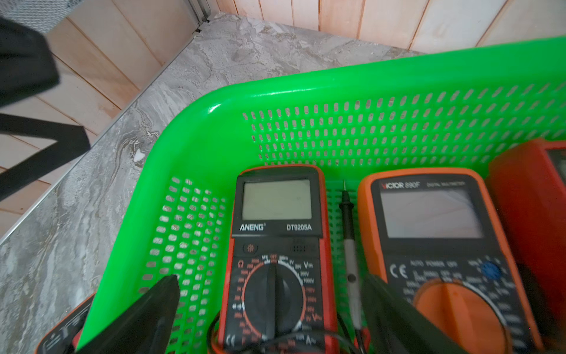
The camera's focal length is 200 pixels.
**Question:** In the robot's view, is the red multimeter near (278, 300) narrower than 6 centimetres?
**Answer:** no

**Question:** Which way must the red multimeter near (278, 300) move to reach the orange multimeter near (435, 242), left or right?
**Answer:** right

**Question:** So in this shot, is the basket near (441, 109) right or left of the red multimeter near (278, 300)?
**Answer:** right

